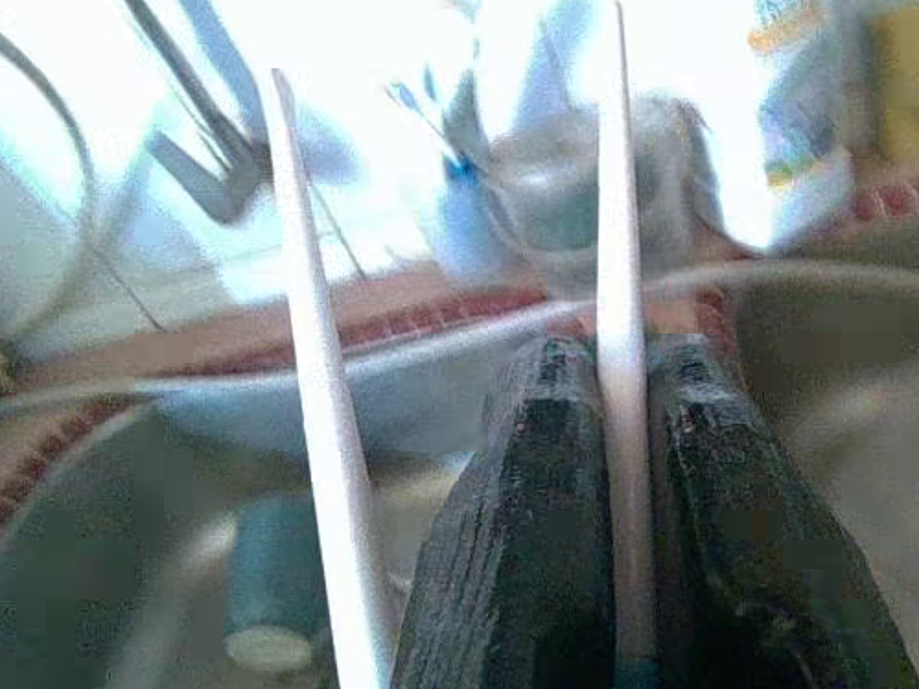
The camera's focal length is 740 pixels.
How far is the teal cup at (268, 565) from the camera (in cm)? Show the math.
True size ≈ 12.1 cm
Edge pixels: (261, 498), (281, 674)
Size in pixels = sqrt((281 - 261)^2 + (674 - 498)^2) = 177 px
Depth = focal length * true size / size in pixels = 740 * 12.1 / 177 = 50.6 cm
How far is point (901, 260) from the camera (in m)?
0.44
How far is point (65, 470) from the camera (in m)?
0.51
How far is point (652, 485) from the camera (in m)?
0.08
